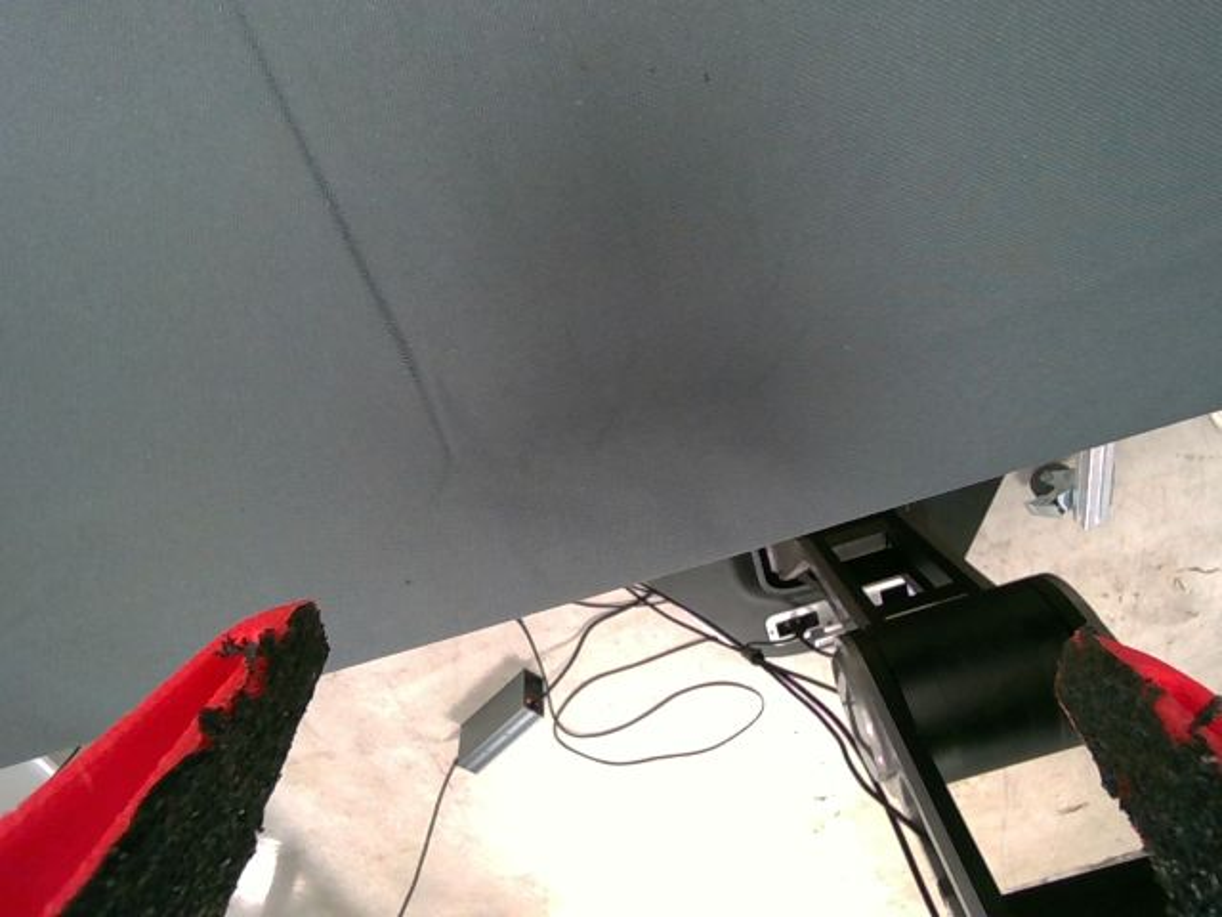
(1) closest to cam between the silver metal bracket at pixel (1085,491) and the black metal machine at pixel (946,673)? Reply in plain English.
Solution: It's the black metal machine.
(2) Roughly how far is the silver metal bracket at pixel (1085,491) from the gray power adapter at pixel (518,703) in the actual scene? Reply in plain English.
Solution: Around 112.8cm, point to point.
